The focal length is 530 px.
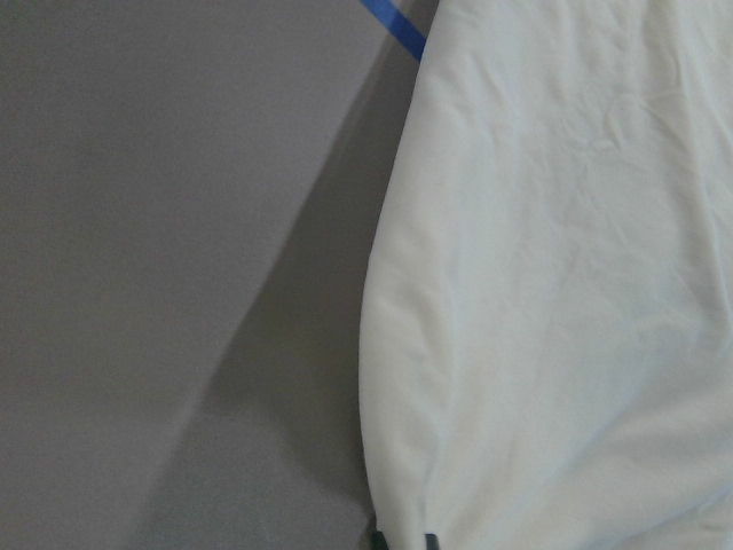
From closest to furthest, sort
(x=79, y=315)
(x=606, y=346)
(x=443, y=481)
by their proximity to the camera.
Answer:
1. (x=79, y=315)
2. (x=443, y=481)
3. (x=606, y=346)

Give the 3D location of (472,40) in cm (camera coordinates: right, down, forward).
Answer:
(4.2, -9.4, 21.1)

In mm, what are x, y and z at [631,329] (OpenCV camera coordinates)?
(124, 24, 250)

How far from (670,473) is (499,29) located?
21.6 cm

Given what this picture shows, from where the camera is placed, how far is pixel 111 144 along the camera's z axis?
0.167m

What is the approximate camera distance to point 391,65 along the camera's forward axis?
20.9 centimetres

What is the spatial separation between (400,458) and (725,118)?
10.84 inches

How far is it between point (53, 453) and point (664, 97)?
0.303 metres

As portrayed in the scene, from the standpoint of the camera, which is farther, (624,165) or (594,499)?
(624,165)

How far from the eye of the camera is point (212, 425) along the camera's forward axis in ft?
0.589

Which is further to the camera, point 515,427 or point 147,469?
point 515,427

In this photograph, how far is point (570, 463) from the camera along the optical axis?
0.224m

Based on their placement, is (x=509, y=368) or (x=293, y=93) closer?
(x=293, y=93)

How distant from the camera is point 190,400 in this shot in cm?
17.6

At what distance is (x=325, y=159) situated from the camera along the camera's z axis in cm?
19.7

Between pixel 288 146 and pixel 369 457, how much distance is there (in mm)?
110

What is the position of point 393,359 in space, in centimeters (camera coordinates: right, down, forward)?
(0.8, 2.6, 16.8)

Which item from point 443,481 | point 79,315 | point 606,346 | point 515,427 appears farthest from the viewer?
point 606,346

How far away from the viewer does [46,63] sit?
159mm

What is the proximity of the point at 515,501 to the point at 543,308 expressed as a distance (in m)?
0.078

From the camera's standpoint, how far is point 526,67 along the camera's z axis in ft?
0.735

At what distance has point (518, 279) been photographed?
221 millimetres

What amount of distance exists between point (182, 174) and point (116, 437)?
0.283 ft
